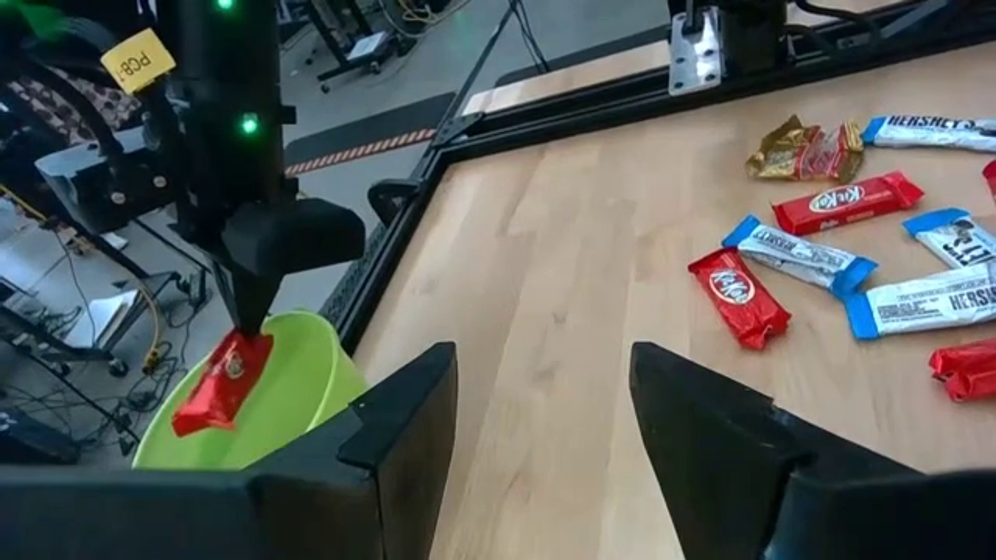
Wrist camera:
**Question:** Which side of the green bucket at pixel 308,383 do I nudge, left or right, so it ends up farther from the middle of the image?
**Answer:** Right

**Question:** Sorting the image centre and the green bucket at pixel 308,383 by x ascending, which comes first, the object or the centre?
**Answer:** The object

